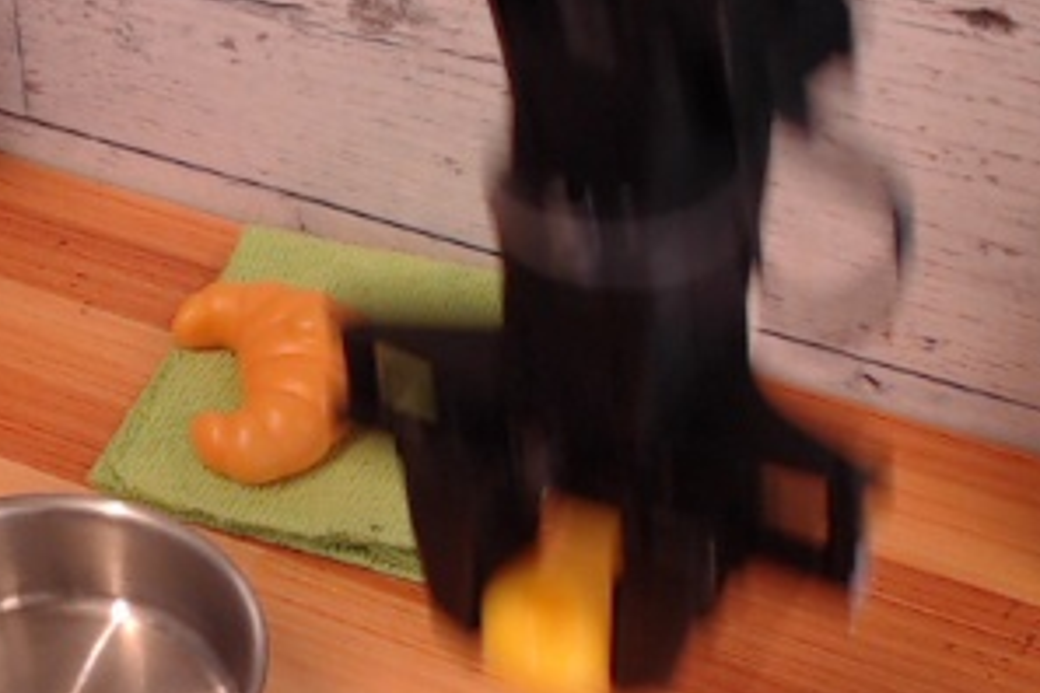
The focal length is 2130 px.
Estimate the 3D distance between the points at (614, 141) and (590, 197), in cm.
1.2
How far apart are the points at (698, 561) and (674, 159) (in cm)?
7.9
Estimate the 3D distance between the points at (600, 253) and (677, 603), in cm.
7.4
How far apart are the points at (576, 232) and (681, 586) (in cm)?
7.1
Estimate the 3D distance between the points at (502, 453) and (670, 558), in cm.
4.0
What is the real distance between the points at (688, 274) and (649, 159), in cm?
2.2
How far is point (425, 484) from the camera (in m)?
0.390
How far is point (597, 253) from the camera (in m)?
0.332
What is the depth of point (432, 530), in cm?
39.8
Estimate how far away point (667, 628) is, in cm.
38.3
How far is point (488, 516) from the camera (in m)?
0.398
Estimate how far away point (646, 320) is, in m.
0.341
